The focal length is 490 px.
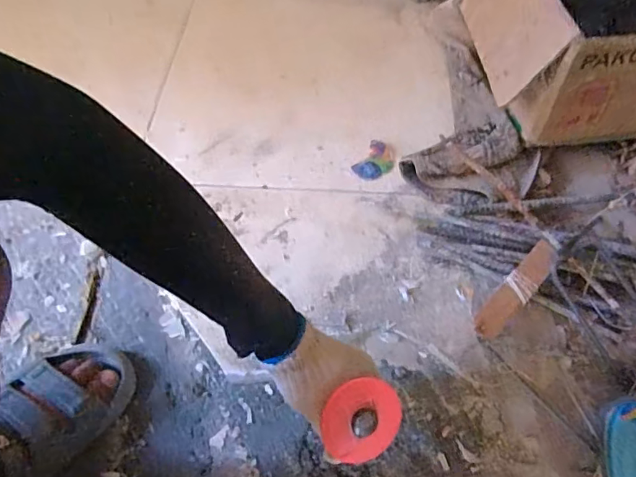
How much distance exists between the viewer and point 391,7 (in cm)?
103.7

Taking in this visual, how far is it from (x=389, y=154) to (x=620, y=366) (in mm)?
440

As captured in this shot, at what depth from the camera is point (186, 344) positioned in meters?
0.630

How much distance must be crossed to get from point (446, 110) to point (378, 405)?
54.7 cm

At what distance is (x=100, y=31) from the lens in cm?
107.0

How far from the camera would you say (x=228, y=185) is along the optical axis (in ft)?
2.515

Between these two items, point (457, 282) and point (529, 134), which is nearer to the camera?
point (457, 282)

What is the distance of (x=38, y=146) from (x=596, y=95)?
0.685 metres

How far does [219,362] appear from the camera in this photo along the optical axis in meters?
0.614

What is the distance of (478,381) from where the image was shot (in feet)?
1.910

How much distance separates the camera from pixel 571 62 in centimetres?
62.7

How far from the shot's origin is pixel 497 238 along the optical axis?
673 mm

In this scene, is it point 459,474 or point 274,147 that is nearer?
point 459,474

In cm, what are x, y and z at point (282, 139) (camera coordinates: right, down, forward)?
(-5.8, -16.2, 81.5)

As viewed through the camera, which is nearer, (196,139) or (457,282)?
(457,282)

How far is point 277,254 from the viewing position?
69.4 centimetres

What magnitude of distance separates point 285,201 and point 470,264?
0.936ft

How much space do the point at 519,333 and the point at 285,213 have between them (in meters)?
0.362

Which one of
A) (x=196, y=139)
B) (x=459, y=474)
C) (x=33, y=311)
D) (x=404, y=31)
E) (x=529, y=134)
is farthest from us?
(x=404, y=31)

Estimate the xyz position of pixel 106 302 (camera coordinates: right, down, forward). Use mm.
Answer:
(-278, 85, 677)

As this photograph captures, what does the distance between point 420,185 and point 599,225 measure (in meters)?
0.285

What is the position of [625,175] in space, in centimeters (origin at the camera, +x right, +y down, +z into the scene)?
(48.7, -10.1, 74.8)

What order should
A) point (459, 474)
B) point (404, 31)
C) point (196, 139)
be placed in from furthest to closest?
point (404, 31) → point (196, 139) → point (459, 474)
